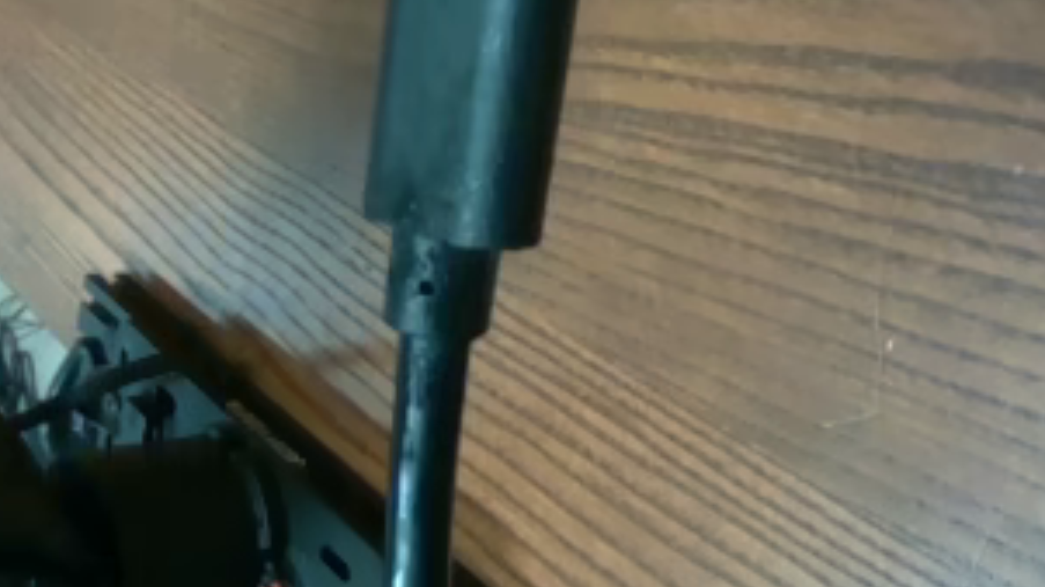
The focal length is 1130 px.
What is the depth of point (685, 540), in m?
0.290
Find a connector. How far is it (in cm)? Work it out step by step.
Pixel: (477, 50)
Edge pixels: (391, 29), (570, 51)
Apparent span = √((570 − 391)² + (51 − 29)²) = 180 px
Physical span ≈ 1.2 cm
Depth = focal length × physical span / apparent span = 1130 × 1.2 / 180 = 7.5 cm
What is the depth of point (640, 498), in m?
0.300
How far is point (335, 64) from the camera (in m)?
0.386
